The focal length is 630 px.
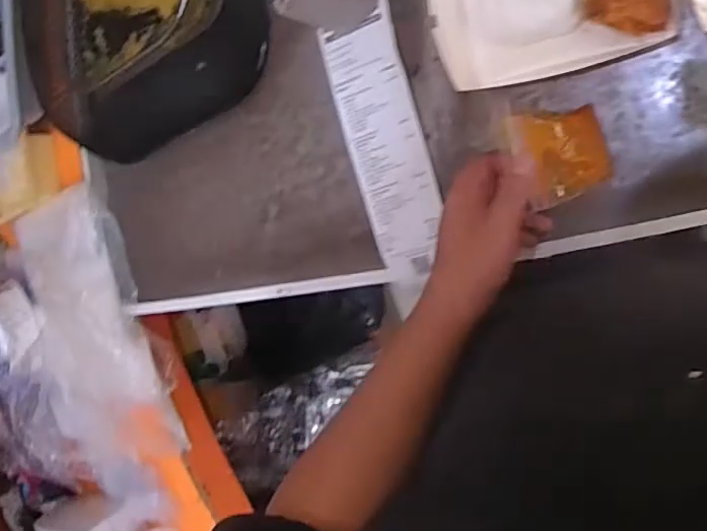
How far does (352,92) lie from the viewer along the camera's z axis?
591 millimetres

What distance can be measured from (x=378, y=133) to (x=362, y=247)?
110mm

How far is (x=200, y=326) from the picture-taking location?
161.7cm

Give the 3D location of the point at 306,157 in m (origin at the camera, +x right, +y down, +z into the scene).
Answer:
(-0.050, -0.106, 0.637)

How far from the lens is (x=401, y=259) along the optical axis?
0.597 metres

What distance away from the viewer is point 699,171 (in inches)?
17.62

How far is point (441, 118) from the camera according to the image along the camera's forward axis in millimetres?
550

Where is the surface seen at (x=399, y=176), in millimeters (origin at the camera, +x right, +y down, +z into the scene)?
(43, -82, 580)

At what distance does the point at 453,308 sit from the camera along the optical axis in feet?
1.452

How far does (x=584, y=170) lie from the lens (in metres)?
0.474

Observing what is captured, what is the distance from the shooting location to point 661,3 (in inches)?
15.83

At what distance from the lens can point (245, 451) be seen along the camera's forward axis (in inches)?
53.63

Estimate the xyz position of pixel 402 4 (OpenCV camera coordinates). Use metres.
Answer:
(0.035, -0.234, 0.539)
